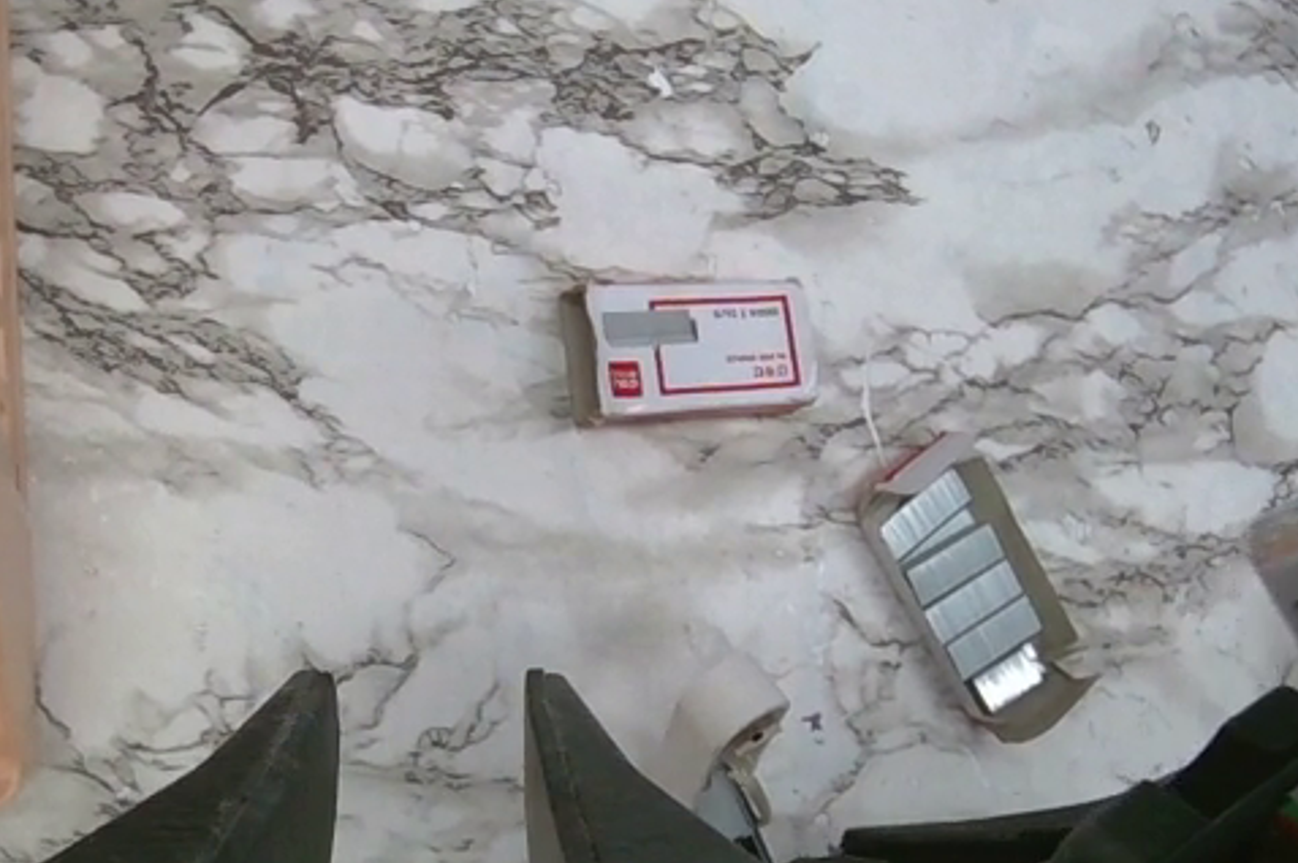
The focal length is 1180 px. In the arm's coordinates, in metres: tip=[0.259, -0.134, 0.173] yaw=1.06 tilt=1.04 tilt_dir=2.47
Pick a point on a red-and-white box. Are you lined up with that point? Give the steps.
Red-and-white box: at (688, 346)
Going straight down, the gripper lands at: (282, 710)
Gap right in the image: about 0.108 m
Gap up in the image: about 0.100 m
Image right, in the arm's axes = (cos(yaw), sin(yaw)) = (cos(1.06), sin(1.06)) = (0.489, 0.872)
Image up, in the arm's axes = (-sin(yaw), cos(yaw)) = (-0.872, 0.489)
Move = gap right * image right + gap up * image up = 0.108 * (0.489, 0.872) + 0.100 * (-0.872, 0.489) = (-0.034, 0.143) m
Target = tip + move = (0.259, -0.134) + (-0.034, 0.143) = (0.225, 0.009) m
Length of the move = sqrt((-0.034)^2 + 0.143^2) = 0.147 m
Lined up (within 0.02 m)? 0.147 >= 0.02, so no
